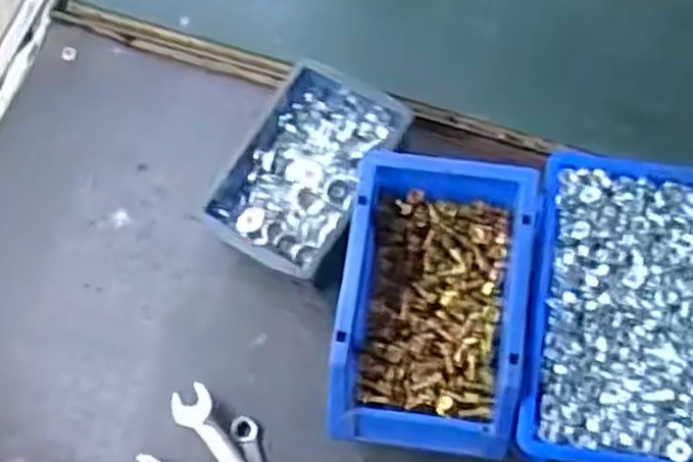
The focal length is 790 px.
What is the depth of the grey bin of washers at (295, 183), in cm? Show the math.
Edge pixels: (359, 80), (249, 255)
Real size ≈ 14.6 cm
Apparent size = sqrt((359 - 249)^2 + (255 - 80)^2) = 207 px
Distance = focal length * real size / apparent size = 790 * 14.6 / 207 = 55.7 cm
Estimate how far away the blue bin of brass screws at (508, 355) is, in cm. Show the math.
Edge pixels: (448, 159), (417, 449)
Real size ≈ 19.0 cm
Apparent size = sqrt((448 - 417)^2 + (449 - 159)^2) = 292 px
Distance = focal length * real size / apparent size = 790 * 19.0 / 292 = 51.4 cm
